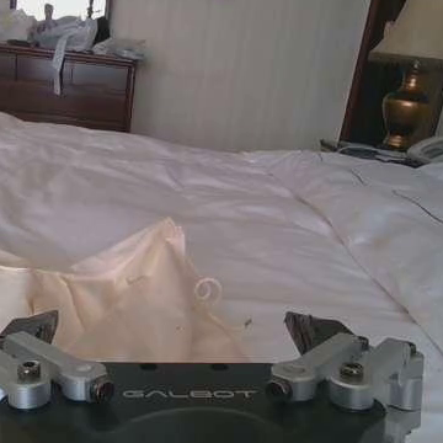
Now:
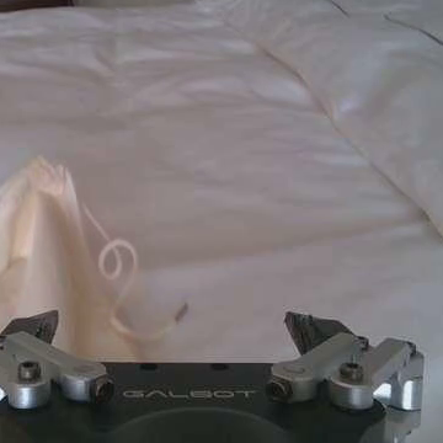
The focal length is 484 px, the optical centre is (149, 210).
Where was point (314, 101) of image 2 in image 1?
[335, 235]
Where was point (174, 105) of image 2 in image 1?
[233, 217]
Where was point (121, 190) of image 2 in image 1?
[200, 258]
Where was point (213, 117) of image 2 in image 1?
[263, 230]
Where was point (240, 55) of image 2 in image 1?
[280, 197]
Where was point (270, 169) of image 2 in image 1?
[302, 266]
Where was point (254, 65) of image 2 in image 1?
[292, 204]
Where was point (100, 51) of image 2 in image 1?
[171, 172]
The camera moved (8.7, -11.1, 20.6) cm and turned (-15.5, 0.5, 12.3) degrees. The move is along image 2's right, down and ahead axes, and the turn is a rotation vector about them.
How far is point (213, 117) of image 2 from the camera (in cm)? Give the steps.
In image 1: (263, 230)
Lens distortion: small
Corrected for the turn = (263, 230) rotated by (15.5, -0.5, -12.3) degrees = (250, 73)
Shift in y = 73 - 117 = -44 px
Pixels from centre = 73 - 210 = -137 px
Depth = (focal length * move down - pixels from centre * move ahead) / shift = (484 * (-11.1) - (-137) * 20.6) / (-44) = (-5372.4 - (-2822.2)) / (-44) = -2550.2 / (-44) = 58.0 cm
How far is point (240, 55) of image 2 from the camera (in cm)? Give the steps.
In image 1: (280, 197)
Lens distortion: small
Corrected for the turn = (280, 197) rotated by (15.5, -0.5, -12.3) degrees = (262, 34)
Shift in x = 262 - 240 = 22 px
Pixels from centre = 262 - 149 = 113 px
Depth = (focal length * move right - pixels from centre * move ahead) / shift = (484 * 8.7 - 113 * 20.6) / 22 = (4210.8 - 2327.8) / 22 = 1883 / 22 = 85.6 cm
